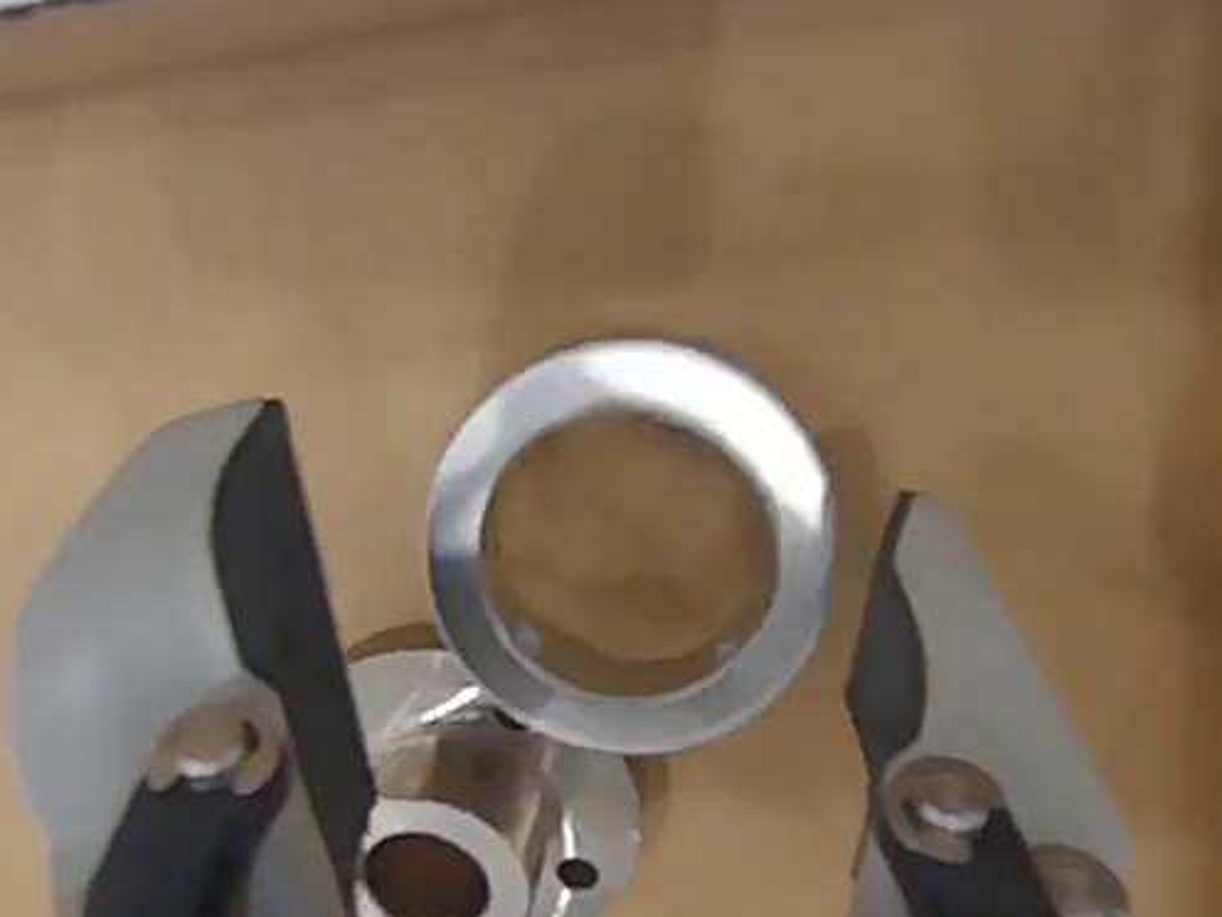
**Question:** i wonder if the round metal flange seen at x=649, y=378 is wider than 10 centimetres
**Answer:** nope

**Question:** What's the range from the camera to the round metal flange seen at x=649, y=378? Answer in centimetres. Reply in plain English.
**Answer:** It's about 14 centimetres away.

